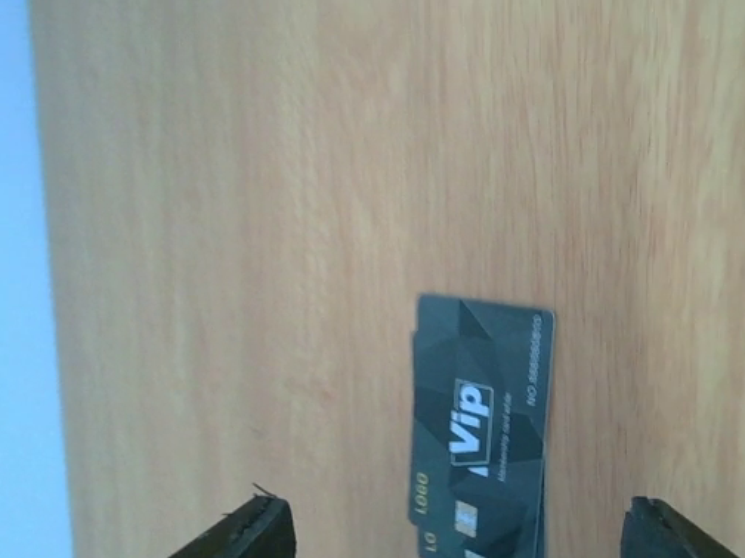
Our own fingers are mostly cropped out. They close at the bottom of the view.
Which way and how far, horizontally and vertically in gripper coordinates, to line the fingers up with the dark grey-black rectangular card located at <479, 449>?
Go 0.7 cm right and 4.8 cm down.
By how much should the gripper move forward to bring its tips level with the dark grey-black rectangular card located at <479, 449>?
Around 8.3 cm forward.
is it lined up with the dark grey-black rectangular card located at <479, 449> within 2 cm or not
no
